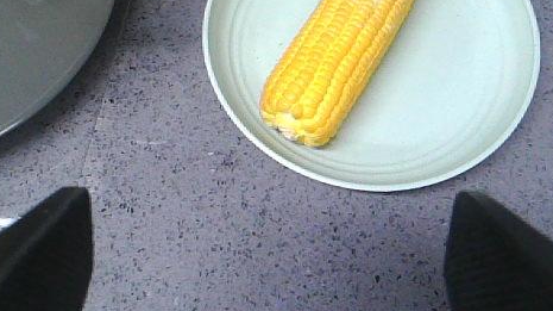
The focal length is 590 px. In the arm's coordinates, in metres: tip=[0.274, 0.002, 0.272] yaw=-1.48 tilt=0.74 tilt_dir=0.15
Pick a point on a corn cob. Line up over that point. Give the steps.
Corn cob: pixel (314, 86)
Going straight down, the gripper lands at: (285, 286)
Error right in the picture ≈ 0.015 m
Error up in the picture ≈ 0.096 m
Picture right, in the arm's axes = (cos(yaw), sin(yaw)) = (cos(-1.48), sin(-1.48)) = (0.091, -0.996)
Picture up, in the arm's axes = (-sin(yaw), cos(yaw)) = (0.996, 0.091)
Move = error right × picture right + error up × picture up = 0.015 × (0.091, -0.996) + 0.096 × (0.996, 0.091) = (0.097, -0.006) m
New position = tip + move = (0.274, 0.002) + (0.097, -0.006) = (0.371, -0.004) m
Length of the move = √(0.097² + (-0.006)²) = 0.097 m
Lined up already (within 0.02 m)? 0.097 ≥ 0.02, so no
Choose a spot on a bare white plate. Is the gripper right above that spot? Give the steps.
Bare white plate: pixel (448, 92)
Going straight down, the gripper lands at: (285, 286)
Error right in the picture ≈ 0.094 m
Error up in the picture ≈ 0.110 m
Picture right, in the arm's axes = (cos(yaw), sin(yaw)) = (cos(-1.48), sin(-1.48)) = (0.091, -0.996)
Picture up, in the arm's axes = (-sin(yaw), cos(yaw)) = (0.996, 0.091)
Move = error right × picture right + error up × picture up = 0.094 × (0.091, -0.996) + 0.110 × (0.996, 0.091) = (0.118, -0.084) m
New position = tip + move = (0.274, 0.002) + (0.118, -0.084) = (0.392, -0.082) m
Length of the move = √(0.118² + (-0.084)²) = 0.145 m
Lined up (within 0.02 m)? 0.145 ≥ 0.02, so no
